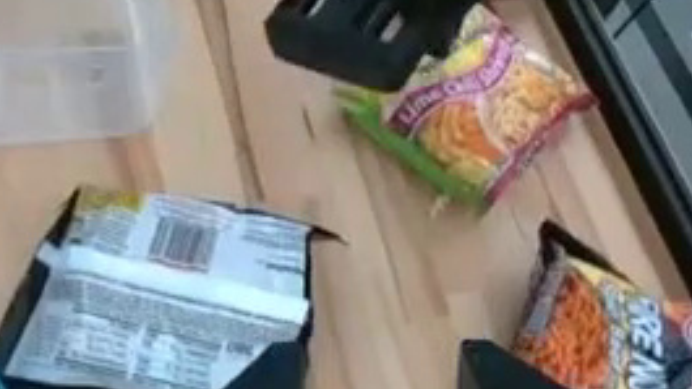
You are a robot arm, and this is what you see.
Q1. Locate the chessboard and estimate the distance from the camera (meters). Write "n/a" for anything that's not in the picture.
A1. n/a

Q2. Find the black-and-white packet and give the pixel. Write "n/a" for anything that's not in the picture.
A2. (163, 304)

